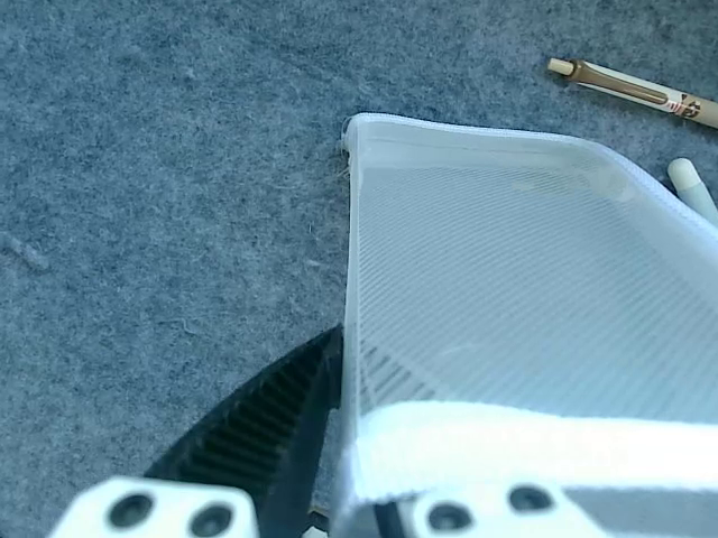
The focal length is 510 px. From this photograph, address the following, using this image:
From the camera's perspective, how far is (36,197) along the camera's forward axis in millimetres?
265

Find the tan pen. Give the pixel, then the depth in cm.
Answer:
(640,87), 26.1 cm

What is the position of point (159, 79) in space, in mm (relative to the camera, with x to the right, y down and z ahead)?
(-105, -99, 266)

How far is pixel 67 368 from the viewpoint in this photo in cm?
26.9

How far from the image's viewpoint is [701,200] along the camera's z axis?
257mm

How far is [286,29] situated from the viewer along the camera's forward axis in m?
0.274

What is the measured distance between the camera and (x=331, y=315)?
10.81 inches

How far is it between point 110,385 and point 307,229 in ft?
0.435

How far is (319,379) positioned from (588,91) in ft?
0.765

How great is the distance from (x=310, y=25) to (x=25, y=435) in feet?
0.871

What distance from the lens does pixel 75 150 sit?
0.265 meters

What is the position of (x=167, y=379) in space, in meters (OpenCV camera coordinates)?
(-0.102, 0.058, 0.270)

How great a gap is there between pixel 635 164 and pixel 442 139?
0.111 m

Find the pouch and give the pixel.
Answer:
[527,281]

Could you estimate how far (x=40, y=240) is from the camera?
26.6cm

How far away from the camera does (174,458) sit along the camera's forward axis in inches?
3.43
